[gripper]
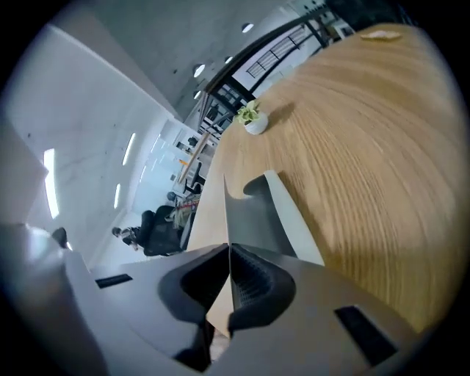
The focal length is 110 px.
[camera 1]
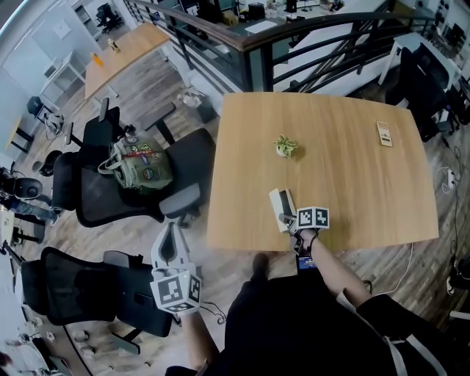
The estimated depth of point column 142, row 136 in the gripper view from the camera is 3.46 m.
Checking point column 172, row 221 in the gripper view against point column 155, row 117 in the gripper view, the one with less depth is point column 172, row 221 in the gripper view.
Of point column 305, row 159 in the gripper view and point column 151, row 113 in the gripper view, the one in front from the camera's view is point column 305, row 159 in the gripper view.
